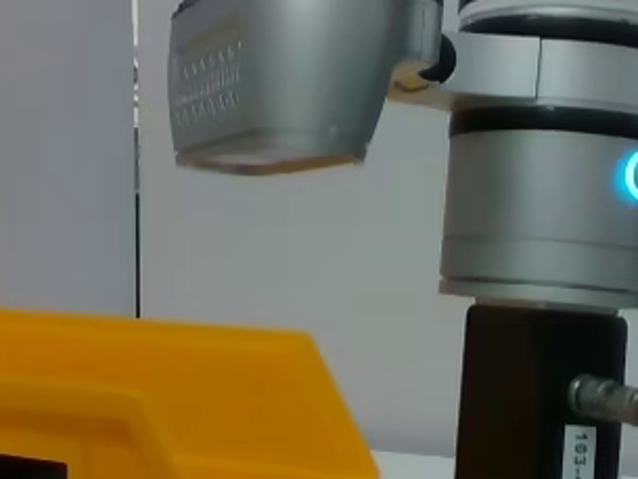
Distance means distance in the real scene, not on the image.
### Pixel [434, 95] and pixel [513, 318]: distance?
6.3 centimetres

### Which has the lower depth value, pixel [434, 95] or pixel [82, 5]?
pixel [434, 95]

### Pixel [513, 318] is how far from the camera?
33.7 centimetres

